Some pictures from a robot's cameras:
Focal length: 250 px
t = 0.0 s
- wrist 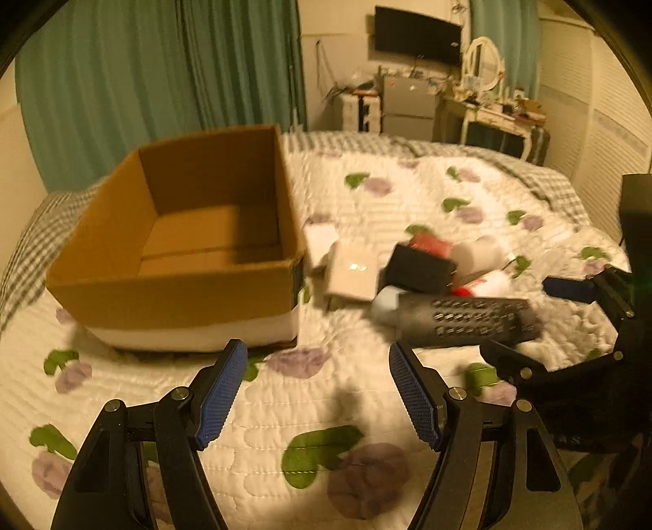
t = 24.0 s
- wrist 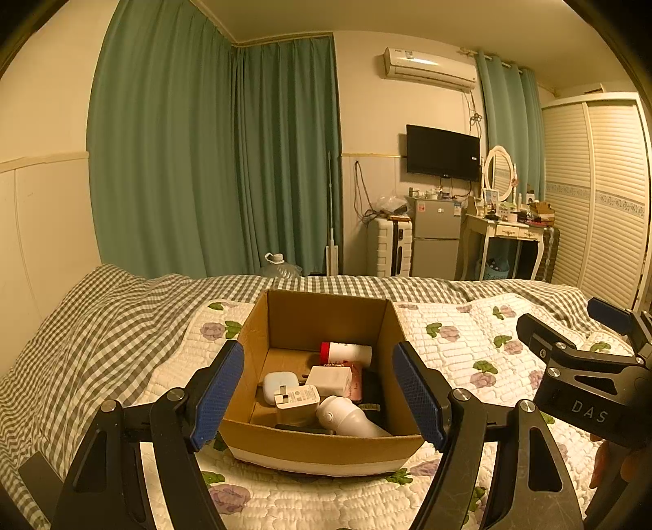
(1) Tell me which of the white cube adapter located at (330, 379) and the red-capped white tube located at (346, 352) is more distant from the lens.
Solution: the red-capped white tube
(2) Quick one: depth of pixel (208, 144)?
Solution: about 146.7 cm
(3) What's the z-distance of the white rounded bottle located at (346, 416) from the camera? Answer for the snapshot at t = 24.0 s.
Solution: about 23.0 cm
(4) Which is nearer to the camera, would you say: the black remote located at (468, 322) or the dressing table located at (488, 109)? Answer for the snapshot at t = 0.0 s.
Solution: the black remote
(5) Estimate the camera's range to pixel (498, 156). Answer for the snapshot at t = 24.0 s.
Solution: about 165.3 cm
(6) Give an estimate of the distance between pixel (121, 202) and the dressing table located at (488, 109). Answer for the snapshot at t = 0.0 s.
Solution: about 213.3 cm
